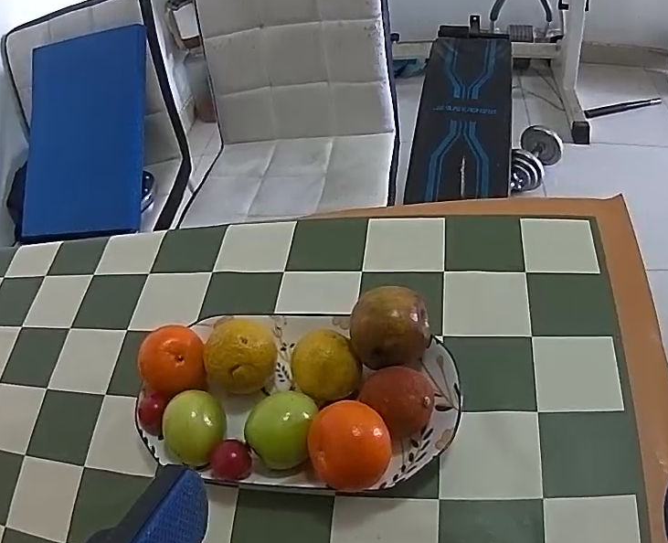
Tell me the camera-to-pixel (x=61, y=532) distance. approx. 0.425m
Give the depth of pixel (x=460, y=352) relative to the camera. approx. 0.480m
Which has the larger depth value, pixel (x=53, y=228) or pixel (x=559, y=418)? pixel (x=53, y=228)
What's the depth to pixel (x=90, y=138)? approx. 1.095m
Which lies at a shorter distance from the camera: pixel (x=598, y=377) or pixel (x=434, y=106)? pixel (x=598, y=377)
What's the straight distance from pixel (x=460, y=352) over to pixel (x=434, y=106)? approx. 1.370m
